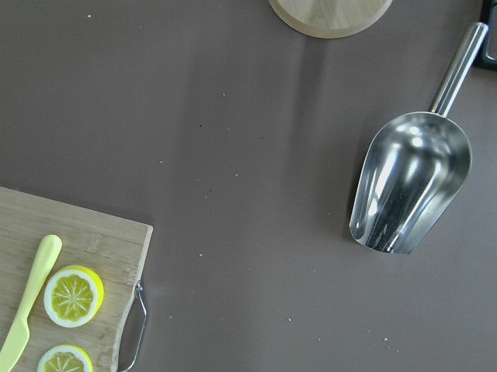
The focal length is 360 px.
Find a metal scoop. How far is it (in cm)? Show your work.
Location: (416, 166)
Edges: (399, 116), (469, 168)
Size in pixels = √((469 - 399)² + (168 - 116)²) = 87 px
Physical size ≈ 8.3 cm
Depth = focal length · physical size / size in pixels = 360 · 8.3 / 87 = 34.3 cm
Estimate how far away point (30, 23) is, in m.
0.42
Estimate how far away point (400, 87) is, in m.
0.39
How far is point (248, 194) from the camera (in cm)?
39.5
